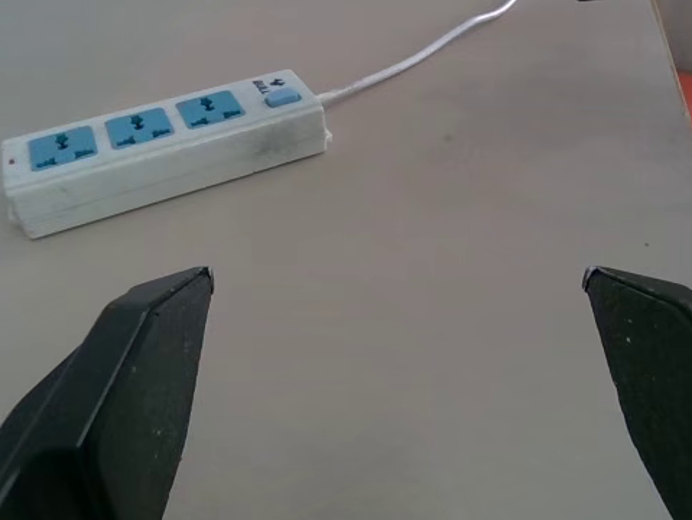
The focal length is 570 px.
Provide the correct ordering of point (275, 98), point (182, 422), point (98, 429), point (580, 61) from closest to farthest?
point (98, 429)
point (182, 422)
point (275, 98)
point (580, 61)

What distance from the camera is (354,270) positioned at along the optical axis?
0.278 m

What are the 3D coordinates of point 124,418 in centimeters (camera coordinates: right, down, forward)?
(-2.5, 1.8, 6.5)

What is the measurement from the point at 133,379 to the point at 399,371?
0.178 metres

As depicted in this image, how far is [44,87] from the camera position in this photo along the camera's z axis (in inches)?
16.65

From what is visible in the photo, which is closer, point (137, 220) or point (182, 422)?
point (182, 422)

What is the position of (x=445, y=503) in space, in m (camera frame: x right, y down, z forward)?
(0.034, 0.084, 0.197)

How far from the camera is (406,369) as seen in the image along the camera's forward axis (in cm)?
23.8

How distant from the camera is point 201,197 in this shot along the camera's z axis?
1.061 feet

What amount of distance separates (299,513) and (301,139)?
21.3cm

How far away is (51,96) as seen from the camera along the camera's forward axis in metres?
0.413

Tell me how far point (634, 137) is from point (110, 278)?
32.2 cm

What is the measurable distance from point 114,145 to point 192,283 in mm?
241

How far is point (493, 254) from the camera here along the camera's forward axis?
0.284 m

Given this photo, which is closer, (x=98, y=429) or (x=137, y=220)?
(x=98, y=429)

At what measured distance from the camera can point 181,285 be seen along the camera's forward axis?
8.8 cm

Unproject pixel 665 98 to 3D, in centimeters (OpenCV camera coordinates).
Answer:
(22.2, -11.2, 38.9)

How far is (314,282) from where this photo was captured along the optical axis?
273mm

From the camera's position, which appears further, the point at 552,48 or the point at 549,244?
the point at 552,48

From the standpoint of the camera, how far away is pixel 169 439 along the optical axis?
80 mm

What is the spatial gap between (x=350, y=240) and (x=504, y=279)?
7.9 centimetres

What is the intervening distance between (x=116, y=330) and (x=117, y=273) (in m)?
0.227

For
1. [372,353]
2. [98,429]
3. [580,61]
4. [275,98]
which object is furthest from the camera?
[580,61]
